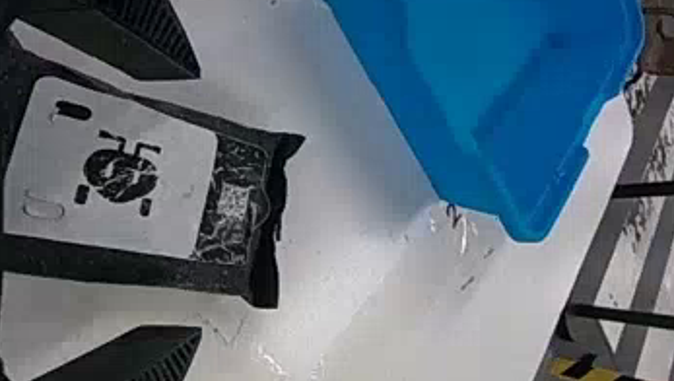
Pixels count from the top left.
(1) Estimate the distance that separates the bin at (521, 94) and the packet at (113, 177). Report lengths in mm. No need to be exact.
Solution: 353 mm
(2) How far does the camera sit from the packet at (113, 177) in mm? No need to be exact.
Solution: 165 mm
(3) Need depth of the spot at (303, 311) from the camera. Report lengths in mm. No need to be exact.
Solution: 238 mm
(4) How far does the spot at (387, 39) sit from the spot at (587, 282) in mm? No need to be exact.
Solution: 2326 mm
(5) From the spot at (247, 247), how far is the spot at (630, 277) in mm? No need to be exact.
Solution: 2933 mm
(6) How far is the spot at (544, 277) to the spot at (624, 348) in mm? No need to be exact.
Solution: 2552 mm
